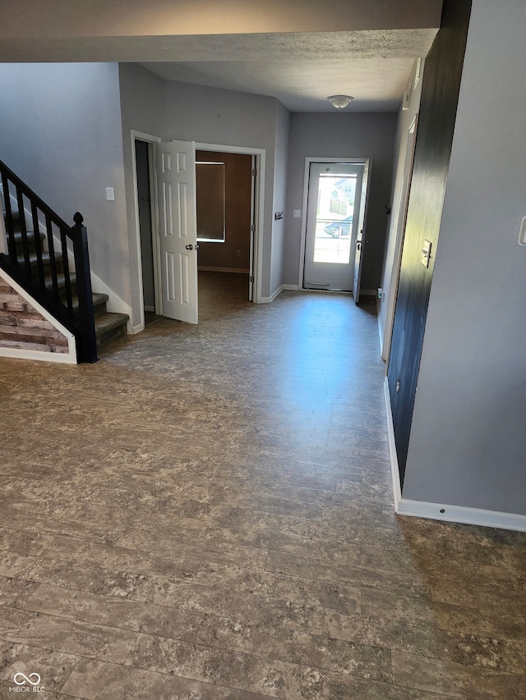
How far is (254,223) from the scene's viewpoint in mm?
6207

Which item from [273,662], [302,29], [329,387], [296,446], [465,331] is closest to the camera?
[273,662]

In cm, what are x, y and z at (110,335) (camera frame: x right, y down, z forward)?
(-156, -15, 470)

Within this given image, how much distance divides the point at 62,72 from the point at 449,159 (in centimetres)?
412

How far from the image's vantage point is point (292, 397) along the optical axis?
3.62m

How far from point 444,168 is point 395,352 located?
1557 millimetres

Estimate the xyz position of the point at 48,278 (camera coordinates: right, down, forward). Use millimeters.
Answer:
(-2126, -710, 4570)

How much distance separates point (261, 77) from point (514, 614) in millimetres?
4973

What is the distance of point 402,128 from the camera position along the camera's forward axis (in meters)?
4.90

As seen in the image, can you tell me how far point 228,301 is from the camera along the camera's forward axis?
6.64 meters

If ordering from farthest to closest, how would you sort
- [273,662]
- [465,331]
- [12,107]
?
1. [12,107]
2. [465,331]
3. [273,662]

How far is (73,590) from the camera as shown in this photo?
1.83 meters

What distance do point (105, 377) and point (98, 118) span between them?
2.52 meters

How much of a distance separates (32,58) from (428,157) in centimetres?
279

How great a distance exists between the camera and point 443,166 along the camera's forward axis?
2018 millimetres

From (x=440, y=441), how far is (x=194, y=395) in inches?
77.7

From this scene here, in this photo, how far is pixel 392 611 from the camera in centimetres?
178

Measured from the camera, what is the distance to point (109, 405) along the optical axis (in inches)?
133

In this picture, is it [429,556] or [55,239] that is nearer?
[429,556]

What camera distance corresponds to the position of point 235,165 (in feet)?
26.6

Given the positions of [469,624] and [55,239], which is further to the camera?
[55,239]

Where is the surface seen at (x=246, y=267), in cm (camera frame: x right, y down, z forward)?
(-32, -155, 861)

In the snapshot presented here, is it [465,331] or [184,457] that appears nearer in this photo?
[465,331]
